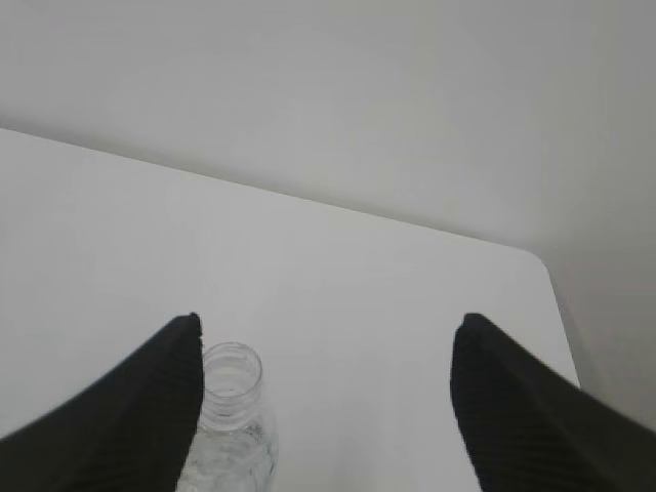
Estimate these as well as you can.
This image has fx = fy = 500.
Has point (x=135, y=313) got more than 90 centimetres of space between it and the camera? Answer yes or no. No
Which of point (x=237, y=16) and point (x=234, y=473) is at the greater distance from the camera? Point (x=237, y=16) sits farther back.
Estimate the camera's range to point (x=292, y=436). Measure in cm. Its depth is about 37.8 centimetres.
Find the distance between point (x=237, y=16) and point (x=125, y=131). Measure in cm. Approximately 20.9 centimetres.
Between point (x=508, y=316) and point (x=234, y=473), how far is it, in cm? 35.3 centimetres or so.
